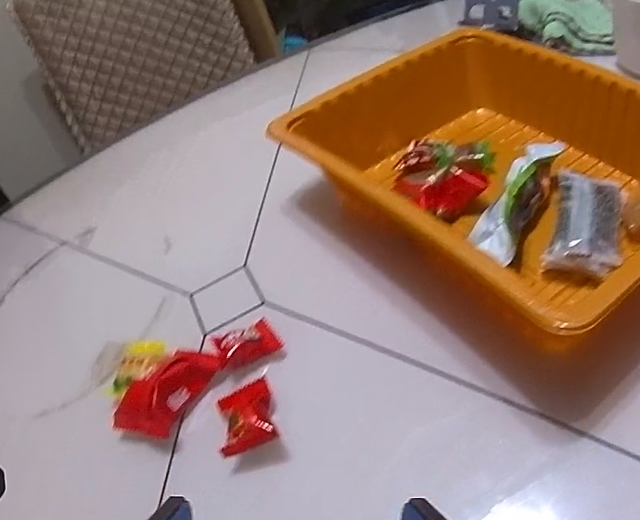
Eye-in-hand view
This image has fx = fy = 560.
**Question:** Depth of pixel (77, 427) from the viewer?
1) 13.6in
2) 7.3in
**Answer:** 1) 13.6in

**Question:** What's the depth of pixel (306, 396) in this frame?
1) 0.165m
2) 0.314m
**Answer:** 2) 0.314m

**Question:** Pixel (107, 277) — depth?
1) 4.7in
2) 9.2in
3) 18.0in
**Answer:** 3) 18.0in

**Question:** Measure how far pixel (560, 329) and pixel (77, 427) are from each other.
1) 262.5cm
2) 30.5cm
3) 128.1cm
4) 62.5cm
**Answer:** 2) 30.5cm

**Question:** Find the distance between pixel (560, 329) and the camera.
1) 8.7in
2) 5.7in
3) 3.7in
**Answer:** 1) 8.7in

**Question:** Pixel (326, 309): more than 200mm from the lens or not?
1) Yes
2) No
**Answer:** 1) Yes

